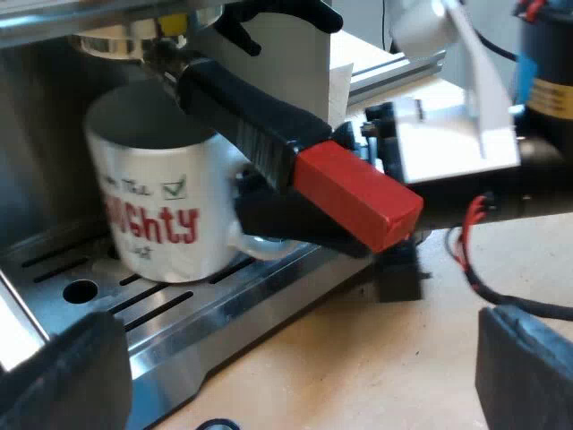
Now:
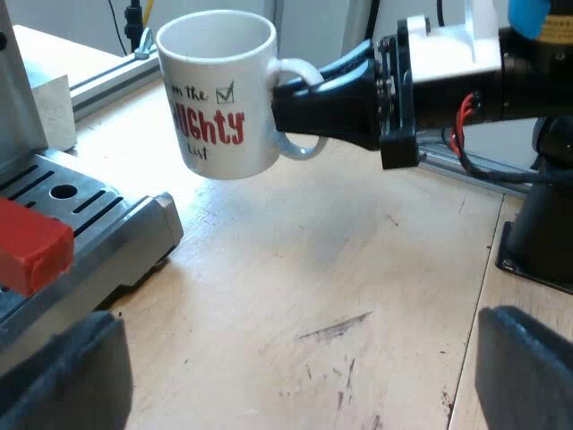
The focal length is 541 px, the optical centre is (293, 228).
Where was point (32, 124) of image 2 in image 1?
[322, 102]
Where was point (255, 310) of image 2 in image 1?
hidden
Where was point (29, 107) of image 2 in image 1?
[323, 88]
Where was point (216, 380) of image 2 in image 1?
[444, 381]
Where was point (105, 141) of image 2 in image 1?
hidden
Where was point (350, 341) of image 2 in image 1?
out of view
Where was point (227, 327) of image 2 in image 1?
[461, 334]
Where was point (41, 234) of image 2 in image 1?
[399, 200]
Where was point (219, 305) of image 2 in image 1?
[455, 310]
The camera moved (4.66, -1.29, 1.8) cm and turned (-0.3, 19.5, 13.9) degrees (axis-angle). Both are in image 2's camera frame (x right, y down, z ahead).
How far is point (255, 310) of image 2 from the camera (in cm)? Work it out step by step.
Same point in image 1: hidden, so can't triangulate
Estimated depth ~ 41.8 cm
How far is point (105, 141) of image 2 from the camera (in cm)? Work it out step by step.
Same point in image 1: hidden, so can't triangulate
Estimated depth ~ 58.2 cm
